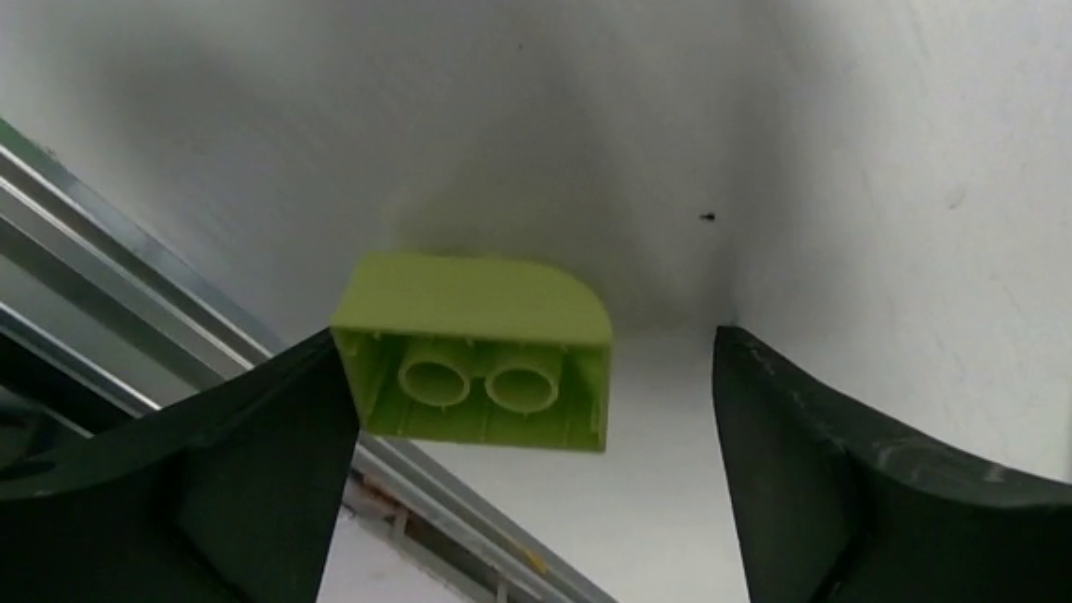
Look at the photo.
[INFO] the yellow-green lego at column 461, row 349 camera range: 13.1 cm
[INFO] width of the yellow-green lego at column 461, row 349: 4.8 cm
